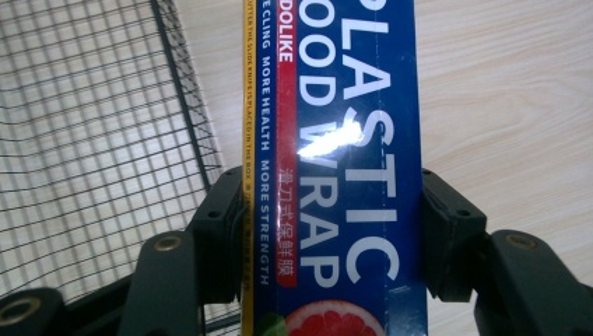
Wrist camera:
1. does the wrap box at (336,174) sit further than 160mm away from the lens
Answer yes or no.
No
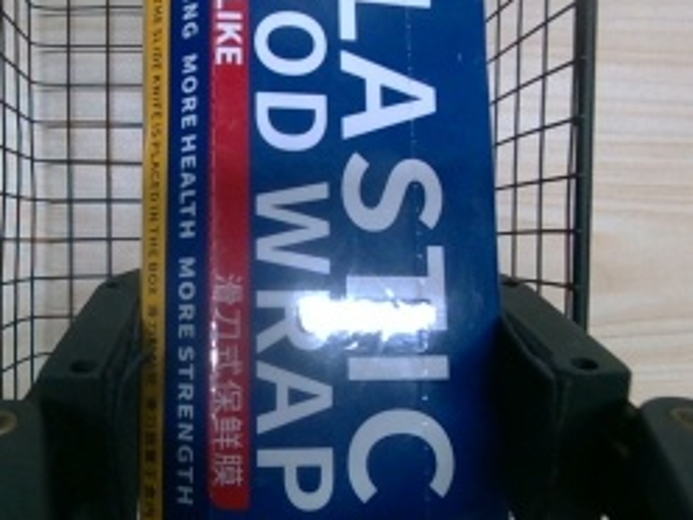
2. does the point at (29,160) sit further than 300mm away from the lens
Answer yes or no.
No
